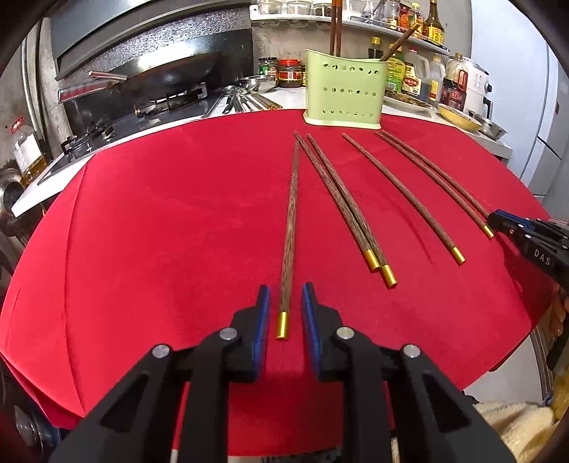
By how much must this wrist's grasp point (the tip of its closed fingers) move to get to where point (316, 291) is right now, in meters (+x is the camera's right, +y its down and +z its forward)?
(0.021, -0.003, 0.005)

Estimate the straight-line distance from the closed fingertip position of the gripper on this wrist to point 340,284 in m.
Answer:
0.038

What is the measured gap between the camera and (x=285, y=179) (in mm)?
220

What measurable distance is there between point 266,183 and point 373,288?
143 mm

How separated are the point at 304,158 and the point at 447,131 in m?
0.447

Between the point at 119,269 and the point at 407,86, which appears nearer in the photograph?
the point at 119,269

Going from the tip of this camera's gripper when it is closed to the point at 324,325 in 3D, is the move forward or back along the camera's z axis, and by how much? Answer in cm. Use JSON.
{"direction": "back", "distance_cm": 4.5}

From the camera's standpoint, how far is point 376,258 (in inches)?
5.77

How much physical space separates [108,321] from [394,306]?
20.2 centimetres

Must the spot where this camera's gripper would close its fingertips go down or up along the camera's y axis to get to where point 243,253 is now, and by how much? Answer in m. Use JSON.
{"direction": "up", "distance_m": 0.025}

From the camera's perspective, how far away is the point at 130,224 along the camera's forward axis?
18.3 centimetres

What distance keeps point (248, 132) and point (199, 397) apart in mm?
349

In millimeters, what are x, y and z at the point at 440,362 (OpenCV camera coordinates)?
(97, 76, 94)

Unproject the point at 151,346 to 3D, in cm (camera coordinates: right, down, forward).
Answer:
(-8.3, 6.6, 10.8)

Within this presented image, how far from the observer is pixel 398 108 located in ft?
1.626

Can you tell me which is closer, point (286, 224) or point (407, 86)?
point (286, 224)

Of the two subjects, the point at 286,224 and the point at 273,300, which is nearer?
the point at 273,300

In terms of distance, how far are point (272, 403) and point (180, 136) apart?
1.325 feet

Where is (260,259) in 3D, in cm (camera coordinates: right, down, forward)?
(-1.7, 1.4, 15.3)

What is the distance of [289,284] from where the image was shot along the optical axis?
0.454 feet

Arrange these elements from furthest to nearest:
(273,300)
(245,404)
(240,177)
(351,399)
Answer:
(240,177) > (273,300) > (245,404) > (351,399)

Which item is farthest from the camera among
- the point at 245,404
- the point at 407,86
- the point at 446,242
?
the point at 407,86

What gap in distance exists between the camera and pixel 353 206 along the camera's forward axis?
18.3 centimetres

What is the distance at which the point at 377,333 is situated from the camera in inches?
4.46

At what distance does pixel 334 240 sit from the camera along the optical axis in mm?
163

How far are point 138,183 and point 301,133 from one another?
0.809 feet

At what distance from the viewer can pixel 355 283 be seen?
5.43 inches
